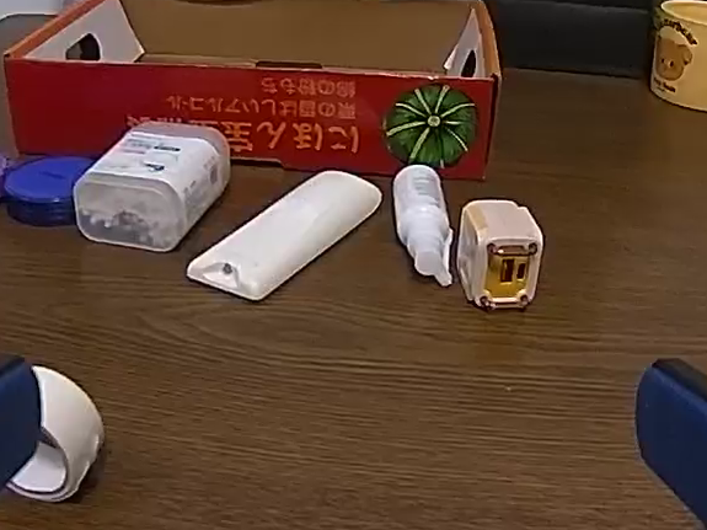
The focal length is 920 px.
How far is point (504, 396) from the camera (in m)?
0.39
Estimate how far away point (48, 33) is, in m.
0.66
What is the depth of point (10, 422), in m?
0.11
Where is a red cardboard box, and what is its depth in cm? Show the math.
Location: (370, 85)
Endpoints: (3, 69), (498, 89)
Apparent size = √((498 - 3)² + (89 - 69)²) = 495 px
True size ≈ 33.0 cm
Depth = focal length · true size / apparent size = 920 · 33.0 / 495 = 61.3 cm
